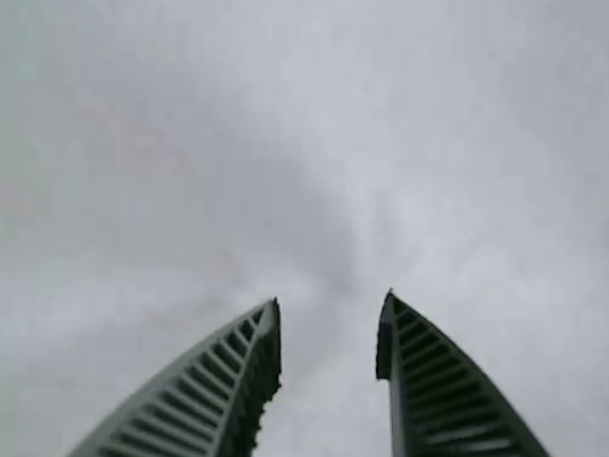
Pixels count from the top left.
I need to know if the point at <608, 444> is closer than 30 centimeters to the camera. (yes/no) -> yes
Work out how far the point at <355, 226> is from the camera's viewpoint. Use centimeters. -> 13.5 centimeters
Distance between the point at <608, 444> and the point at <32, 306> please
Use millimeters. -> 152 millimeters
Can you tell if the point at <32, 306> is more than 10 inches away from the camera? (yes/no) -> no
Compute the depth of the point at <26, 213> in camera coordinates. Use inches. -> 5.2 inches
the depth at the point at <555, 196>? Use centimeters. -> 13.5 centimeters
